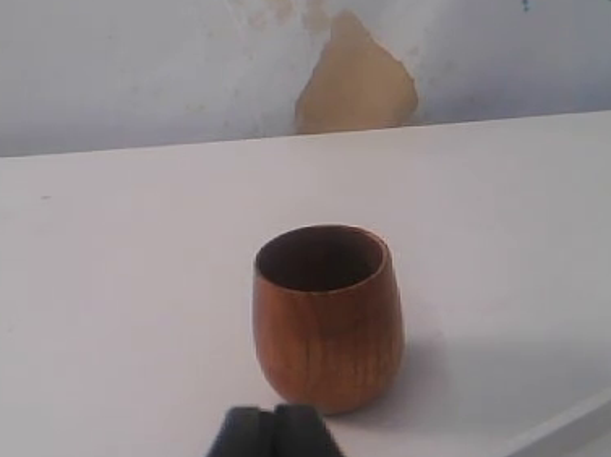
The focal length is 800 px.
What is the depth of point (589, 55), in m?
0.677
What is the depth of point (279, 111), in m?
0.730
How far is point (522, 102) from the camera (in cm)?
70.4
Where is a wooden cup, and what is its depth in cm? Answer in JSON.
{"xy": [328, 305], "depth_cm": 35.7}
